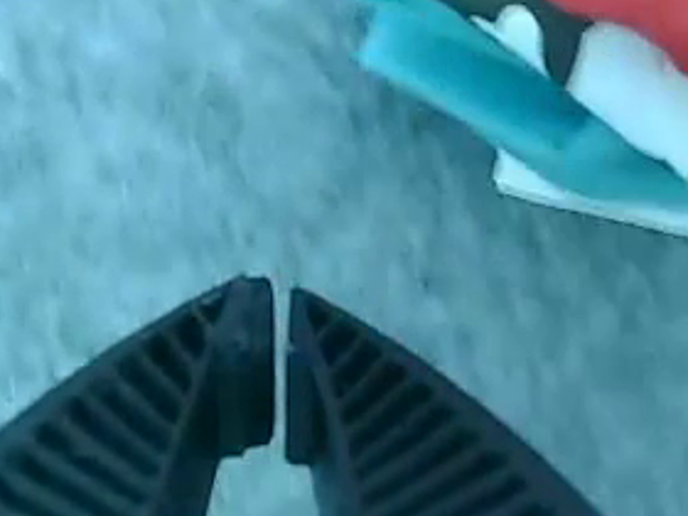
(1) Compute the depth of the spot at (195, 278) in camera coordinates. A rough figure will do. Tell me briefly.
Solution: The camera is 20 cm from the spot at (195, 278).
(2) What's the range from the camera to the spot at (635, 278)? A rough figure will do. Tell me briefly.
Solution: I'd estimate 20 cm.
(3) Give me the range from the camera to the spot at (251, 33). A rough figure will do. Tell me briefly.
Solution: 20 cm or so.
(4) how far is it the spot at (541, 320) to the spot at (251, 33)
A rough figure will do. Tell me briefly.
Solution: Best guess: 8 cm.
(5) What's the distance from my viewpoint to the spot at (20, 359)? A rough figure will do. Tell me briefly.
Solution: About 20 cm from the camera.
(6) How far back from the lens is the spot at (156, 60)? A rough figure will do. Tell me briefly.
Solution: Approximately 20 cm.
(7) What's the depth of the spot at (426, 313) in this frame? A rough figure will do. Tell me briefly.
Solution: Somewhere near 20 cm.
